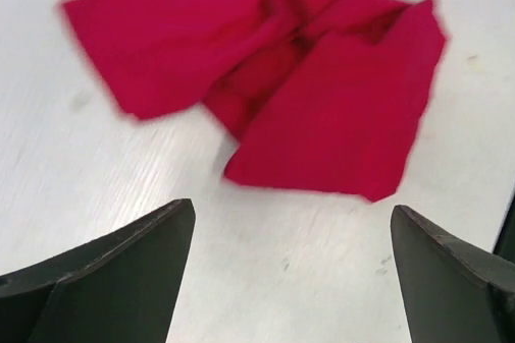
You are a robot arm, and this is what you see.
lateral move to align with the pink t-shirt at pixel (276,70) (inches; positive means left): 1
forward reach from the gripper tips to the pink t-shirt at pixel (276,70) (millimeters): 210
